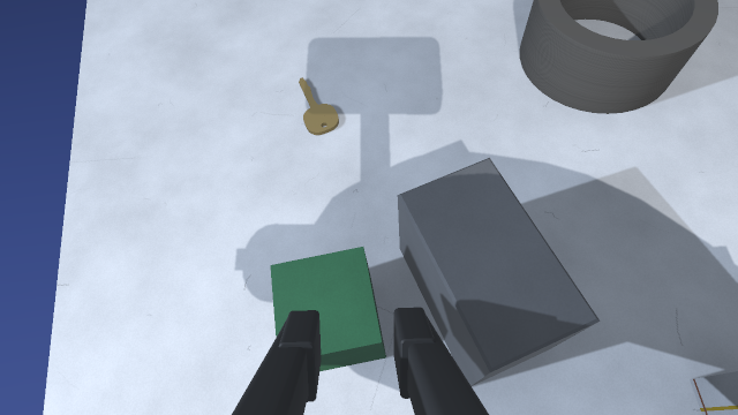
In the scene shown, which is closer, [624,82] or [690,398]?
[690,398]

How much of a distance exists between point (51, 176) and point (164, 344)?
147.6 cm

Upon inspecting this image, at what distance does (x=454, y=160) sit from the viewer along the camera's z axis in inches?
10.65

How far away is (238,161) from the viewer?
28.4 cm

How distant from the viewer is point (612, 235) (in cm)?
24.0

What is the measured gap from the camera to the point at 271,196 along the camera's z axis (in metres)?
0.269

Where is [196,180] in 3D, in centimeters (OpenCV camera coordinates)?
(-11.2, -1.8, 27.9)

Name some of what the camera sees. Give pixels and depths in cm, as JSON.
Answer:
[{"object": "block", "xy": [336, 303], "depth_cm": 19.0}, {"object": "key", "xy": [318, 113], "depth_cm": 29.3}]

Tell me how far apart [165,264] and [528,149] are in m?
0.232

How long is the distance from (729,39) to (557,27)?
148mm

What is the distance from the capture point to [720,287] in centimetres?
22.2

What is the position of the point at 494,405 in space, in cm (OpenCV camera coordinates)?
(6.0, 9.5, 20.6)

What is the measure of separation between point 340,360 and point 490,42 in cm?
24.6

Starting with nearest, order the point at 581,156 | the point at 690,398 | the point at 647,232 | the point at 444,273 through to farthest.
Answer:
the point at 444,273
the point at 690,398
the point at 647,232
the point at 581,156

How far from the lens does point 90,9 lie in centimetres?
37.0

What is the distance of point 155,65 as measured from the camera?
1.089 feet

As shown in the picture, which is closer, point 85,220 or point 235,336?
point 235,336

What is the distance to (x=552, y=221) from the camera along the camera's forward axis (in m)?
0.247
